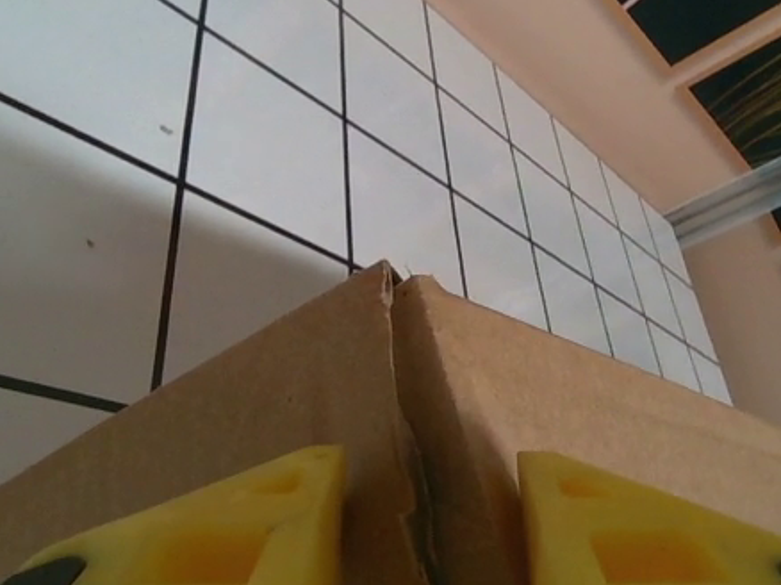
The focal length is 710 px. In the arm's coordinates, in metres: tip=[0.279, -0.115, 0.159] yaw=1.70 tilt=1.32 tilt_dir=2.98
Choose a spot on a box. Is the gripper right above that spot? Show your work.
Box: pixel (435, 386)
Where the gripper would land: (424, 485)
Gap right in the picture ≈ -0.004 m
Gap up in the picture ≈ 0.011 m
Picture right, in the arm's axes = (cos(yaw), sin(yaw)) = (cos(1.70), sin(1.70)) = (-0.129, 0.992)
Picture up, in the arm's axes = (-sin(yaw), cos(yaw)) = (-0.992, -0.129)
Move = gap right · picture right + gap up · picture up = -0.004 · (-0.129, 0.992) + 0.011 · (-0.992, -0.129) = (-0.010, -0.005) m
New position = tip + move = (0.279, -0.115) + (-0.010, -0.005) = (0.269, -0.120) m
Length of the move = √((-0.010)² + (-0.005)²) = 0.011 m
Lined up (within 0.02 m)? 0.011 < 0.02, so yes
